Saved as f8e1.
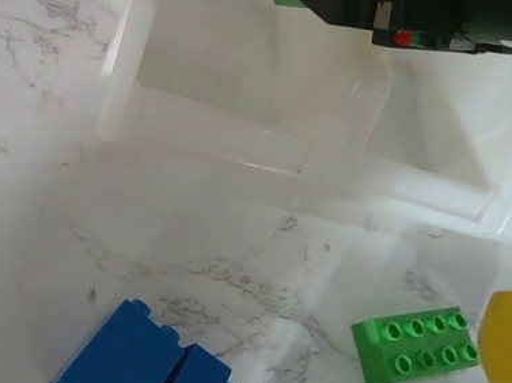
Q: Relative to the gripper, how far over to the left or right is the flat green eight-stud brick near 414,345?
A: right: 10.2 cm
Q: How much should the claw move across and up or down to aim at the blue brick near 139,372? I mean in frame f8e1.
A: left: 2.8 cm, down: 9.8 cm
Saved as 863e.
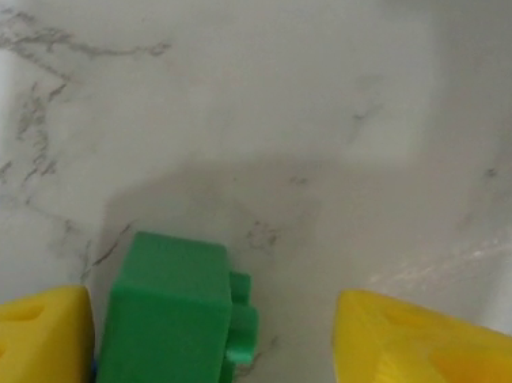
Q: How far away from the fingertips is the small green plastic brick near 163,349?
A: 1.8 cm
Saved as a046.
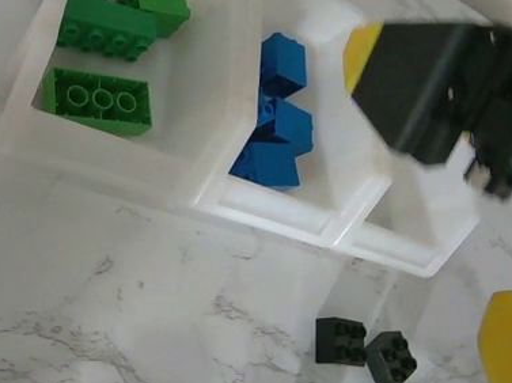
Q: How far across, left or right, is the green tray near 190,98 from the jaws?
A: left: 1.7 cm
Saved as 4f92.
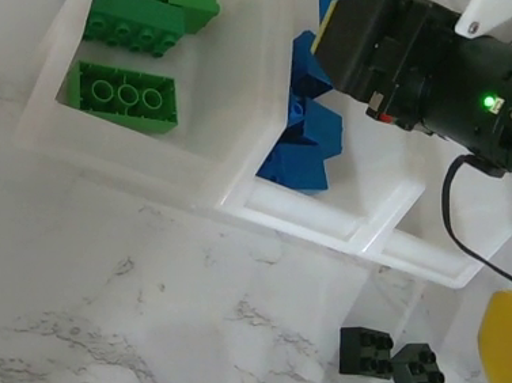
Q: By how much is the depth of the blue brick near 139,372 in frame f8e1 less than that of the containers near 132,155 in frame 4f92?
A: 8.7 cm
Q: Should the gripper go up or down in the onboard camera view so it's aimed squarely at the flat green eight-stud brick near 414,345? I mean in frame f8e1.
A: down
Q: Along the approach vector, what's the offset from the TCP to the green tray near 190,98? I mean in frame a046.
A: 25.0 cm
